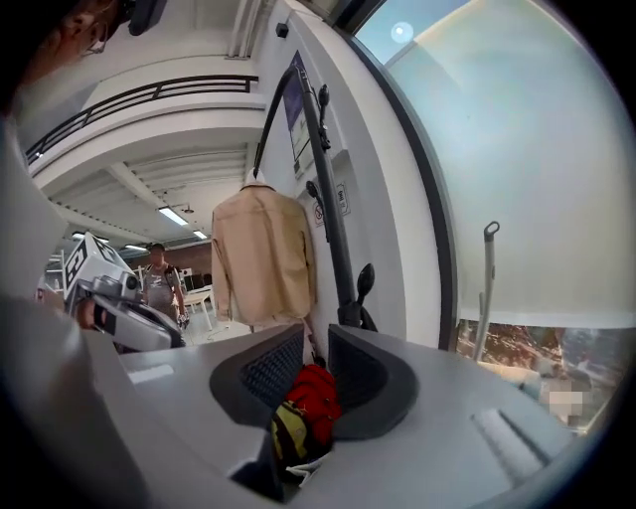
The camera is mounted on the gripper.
Judging by eye, pixel (413, 215) is 0.382 m from the camera.
Judging by eye, pixel (233, 332) is 2.533 m from the camera.
Seen from the camera, of pixel (450, 197) and pixel (276, 128) the further one is pixel (276, 128).
